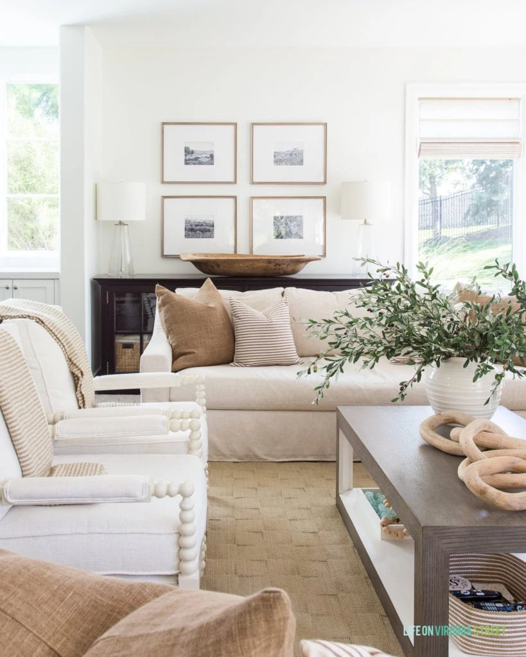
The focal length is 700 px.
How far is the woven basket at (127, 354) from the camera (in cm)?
518.0
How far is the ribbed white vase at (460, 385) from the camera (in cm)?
230.3
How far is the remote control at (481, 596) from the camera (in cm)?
176.2
